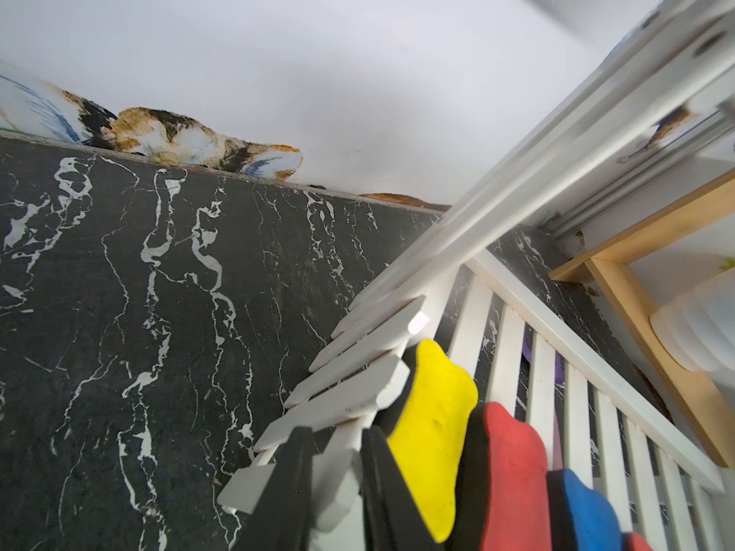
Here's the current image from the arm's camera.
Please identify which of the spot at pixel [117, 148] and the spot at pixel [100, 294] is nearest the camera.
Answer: the spot at pixel [100, 294]
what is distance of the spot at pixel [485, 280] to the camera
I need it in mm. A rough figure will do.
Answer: 223 mm
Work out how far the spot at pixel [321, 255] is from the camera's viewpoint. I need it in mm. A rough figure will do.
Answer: 339 mm
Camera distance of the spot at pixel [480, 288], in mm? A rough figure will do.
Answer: 218 mm
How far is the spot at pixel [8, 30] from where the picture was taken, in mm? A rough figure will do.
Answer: 191 mm
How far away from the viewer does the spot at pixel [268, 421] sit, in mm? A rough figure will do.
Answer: 236 mm
